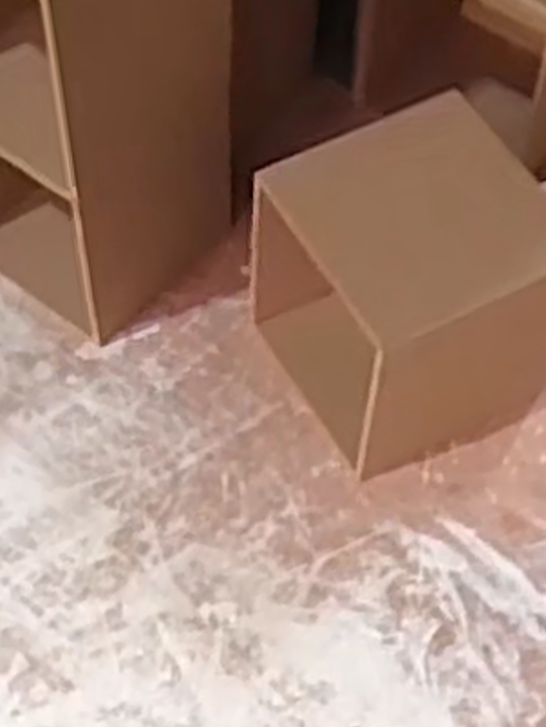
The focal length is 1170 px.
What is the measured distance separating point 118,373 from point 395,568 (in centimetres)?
17.7

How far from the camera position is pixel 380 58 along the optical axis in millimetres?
710

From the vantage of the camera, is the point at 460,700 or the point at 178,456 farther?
the point at 178,456

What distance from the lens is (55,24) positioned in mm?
459

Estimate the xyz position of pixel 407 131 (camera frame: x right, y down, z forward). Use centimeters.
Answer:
(6.1, -10.5, 56.2)

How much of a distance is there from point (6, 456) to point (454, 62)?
0.359m

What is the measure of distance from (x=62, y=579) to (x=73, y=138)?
201mm

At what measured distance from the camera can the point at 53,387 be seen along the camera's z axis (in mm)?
607

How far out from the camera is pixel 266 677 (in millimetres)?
520

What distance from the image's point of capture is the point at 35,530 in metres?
0.560

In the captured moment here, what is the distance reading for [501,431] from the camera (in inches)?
23.72

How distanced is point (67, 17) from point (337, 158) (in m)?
0.146

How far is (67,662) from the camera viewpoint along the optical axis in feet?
1.704

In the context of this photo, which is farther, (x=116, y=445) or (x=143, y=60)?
(x=116, y=445)

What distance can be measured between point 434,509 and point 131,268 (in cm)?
19.6

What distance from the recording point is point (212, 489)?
0.576 meters

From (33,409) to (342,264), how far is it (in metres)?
0.185

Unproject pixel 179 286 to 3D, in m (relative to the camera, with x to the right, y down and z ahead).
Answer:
(-0.051, -0.042, 0.652)

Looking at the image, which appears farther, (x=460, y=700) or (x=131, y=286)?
(x=131, y=286)

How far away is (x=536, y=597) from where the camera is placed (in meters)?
0.548

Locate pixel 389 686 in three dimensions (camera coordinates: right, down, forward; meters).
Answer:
(0.053, 0.145, 0.520)
